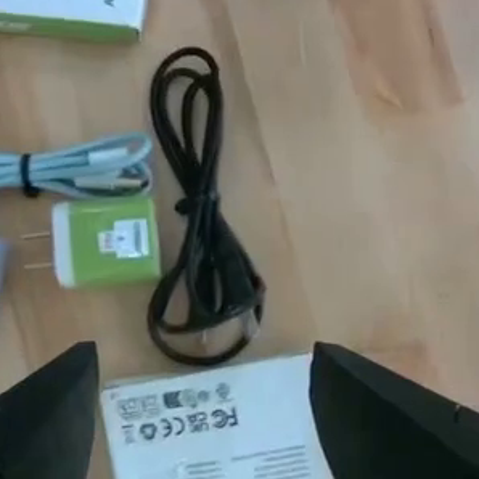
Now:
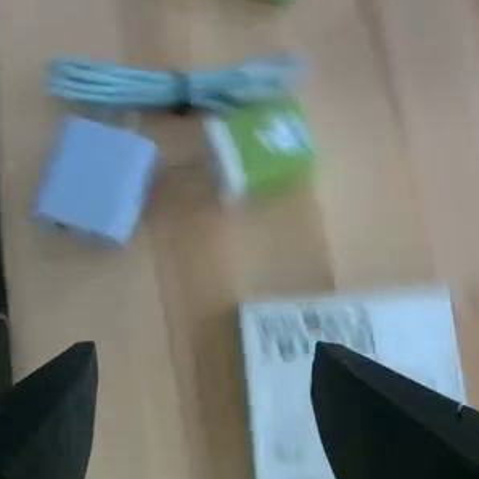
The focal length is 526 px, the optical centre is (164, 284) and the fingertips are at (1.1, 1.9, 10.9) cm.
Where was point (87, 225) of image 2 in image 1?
out of view
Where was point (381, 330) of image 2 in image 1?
[242, 402]
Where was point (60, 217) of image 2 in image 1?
out of view
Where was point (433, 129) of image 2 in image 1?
[301, 175]
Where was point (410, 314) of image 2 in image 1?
[270, 384]
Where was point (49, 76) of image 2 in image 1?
out of view
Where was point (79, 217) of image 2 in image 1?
out of view
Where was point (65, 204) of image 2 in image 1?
out of view
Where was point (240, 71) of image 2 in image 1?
[84, 152]
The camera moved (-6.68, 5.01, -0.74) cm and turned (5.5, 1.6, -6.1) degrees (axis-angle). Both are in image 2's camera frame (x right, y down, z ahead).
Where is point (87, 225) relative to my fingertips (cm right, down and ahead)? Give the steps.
Match in image 1: out of view, so can't triangulate
Estimated depth ≈ 20.0 cm
Right of the camera = (x - centre x) · depth / focal length = (87 - 164) · 20.0 / 526 = -2.9 cm
Down from the camera = (y - centre y) · depth / focal length = (225 - 284) · 20.0 / 526 = -2.2 cm
From the fingertips = (right, down, depth) - fingertips = (-2.9, -2.2, 20.0) - (1.1, 1.9, 10.9) = (-4.0, -4.1, 9.1) cm
If I closed now, would that point be between the fingertips? no
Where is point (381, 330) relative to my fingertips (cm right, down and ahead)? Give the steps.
Match in image 1: (242, 402)
Lens distortion: small
Without the rotation = (242, 402) rotated by (-5.5, -1.6, 6.1) degrees = (213, 463)
Parallax in x = 213 - 381 = -168 px
Pixels from centre = 213 - 164 = 49 px
Depth = (focal length · move right - pixels from centre · move ahead) / parallax = (526 · (-6.68) - 49 · (-0.74)) / (-168) = (-3513.68 - (-36.26)) / (-168) = -3477.42 / (-168) = 20.7 cm
Right of the camera = (x - centre x) · depth / focal length = (381 - 164) · 20.7 / 526 = 8.5 cm
Down from the camera = (y - centre y) · depth / focal length = (330 - 284) · 20.7 / 526 = 1.8 cm
From the fingertips = (right, down, depth) - fingertips = (8.5, 1.8, 20.7) - (1.1, 1.9, 10.9) = (7.4, -0.1, 9.8) cm
If I closed now, would that point be between the fingertips? no
